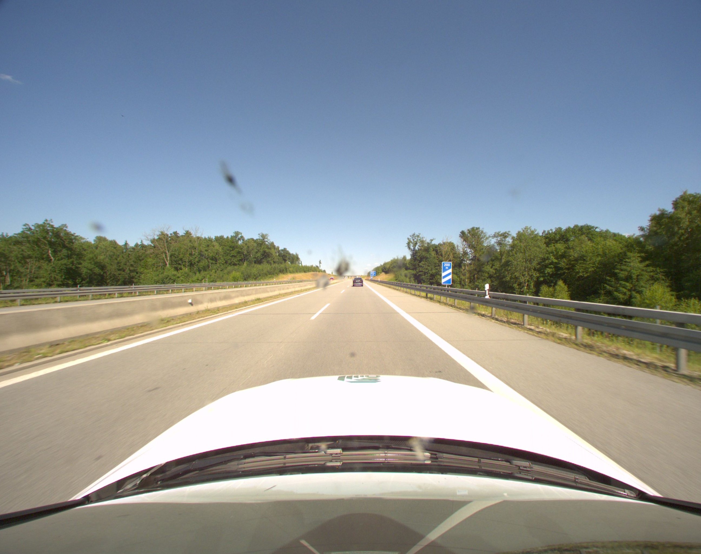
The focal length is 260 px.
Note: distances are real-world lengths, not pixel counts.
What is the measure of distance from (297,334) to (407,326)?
336 cm

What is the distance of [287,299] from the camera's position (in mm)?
19835

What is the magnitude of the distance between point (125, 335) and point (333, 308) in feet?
26.2

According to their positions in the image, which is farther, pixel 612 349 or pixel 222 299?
pixel 222 299

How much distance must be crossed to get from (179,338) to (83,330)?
7.90 ft

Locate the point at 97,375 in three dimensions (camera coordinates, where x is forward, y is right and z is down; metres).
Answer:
(4.27, -4.20, 1.61)

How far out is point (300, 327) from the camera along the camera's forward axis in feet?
26.6

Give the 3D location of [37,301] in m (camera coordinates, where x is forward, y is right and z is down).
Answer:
(10.81, -13.11, 1.07)

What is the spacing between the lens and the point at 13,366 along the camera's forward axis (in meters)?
4.74

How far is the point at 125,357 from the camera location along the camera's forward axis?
5188mm

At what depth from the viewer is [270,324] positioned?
8.76 metres

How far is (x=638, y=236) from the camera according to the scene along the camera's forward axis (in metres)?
45.5

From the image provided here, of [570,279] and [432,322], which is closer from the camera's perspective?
[432,322]

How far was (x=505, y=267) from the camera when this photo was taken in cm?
7012

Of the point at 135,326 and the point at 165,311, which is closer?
the point at 135,326

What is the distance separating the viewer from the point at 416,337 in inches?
259

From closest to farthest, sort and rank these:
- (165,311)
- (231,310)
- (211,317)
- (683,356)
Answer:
(683,356)
(165,311)
(211,317)
(231,310)

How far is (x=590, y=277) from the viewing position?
54.7 metres

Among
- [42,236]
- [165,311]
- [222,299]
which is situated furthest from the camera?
[42,236]

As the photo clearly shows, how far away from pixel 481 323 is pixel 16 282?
400 feet

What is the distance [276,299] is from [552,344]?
17.2 metres

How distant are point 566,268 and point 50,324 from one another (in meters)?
74.4

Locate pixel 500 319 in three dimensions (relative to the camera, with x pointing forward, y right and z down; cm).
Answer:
(923, 512, 153)
